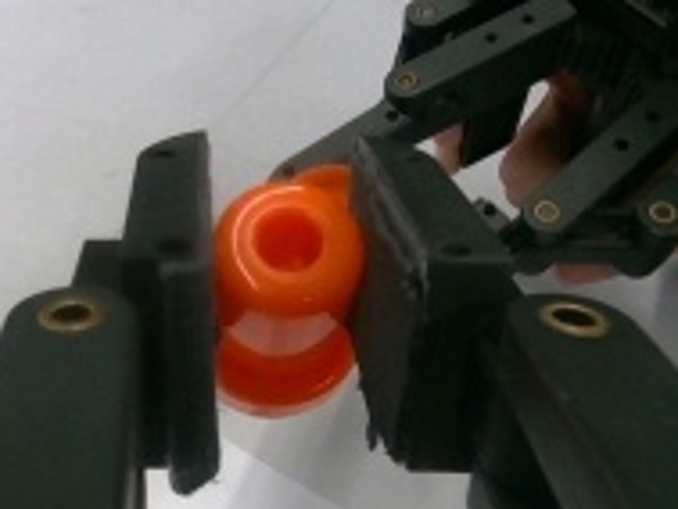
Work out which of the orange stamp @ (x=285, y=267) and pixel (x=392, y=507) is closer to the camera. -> orange stamp @ (x=285, y=267)
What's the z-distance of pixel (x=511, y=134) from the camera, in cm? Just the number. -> 22.1
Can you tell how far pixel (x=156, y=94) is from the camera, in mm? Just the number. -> 313
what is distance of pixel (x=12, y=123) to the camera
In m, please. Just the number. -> 0.275
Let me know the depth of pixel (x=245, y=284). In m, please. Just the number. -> 0.101
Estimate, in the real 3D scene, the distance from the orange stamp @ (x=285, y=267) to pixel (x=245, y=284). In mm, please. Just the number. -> 7
